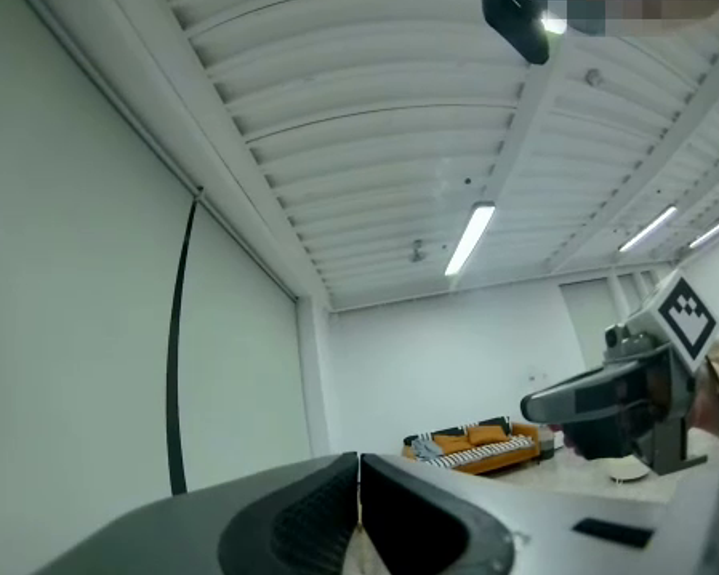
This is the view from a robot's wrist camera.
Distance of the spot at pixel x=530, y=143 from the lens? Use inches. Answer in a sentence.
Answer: Along the camera's viewing axis, the spot at pixel x=530, y=143 is 59.5 in out.
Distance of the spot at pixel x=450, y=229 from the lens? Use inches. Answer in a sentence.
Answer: Along the camera's viewing axis, the spot at pixel x=450, y=229 is 108.5 in out.
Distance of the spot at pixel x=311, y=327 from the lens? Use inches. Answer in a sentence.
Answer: Along the camera's viewing axis, the spot at pixel x=311, y=327 is 109.8 in out.
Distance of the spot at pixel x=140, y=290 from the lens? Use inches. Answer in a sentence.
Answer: Along the camera's viewing axis, the spot at pixel x=140, y=290 is 31.8 in out.
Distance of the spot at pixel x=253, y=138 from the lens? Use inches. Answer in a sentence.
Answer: Along the camera's viewing axis, the spot at pixel x=253, y=138 is 57.2 in out.
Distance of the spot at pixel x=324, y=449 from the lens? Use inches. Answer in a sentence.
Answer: Along the camera's viewing axis, the spot at pixel x=324, y=449 is 85.6 in out.
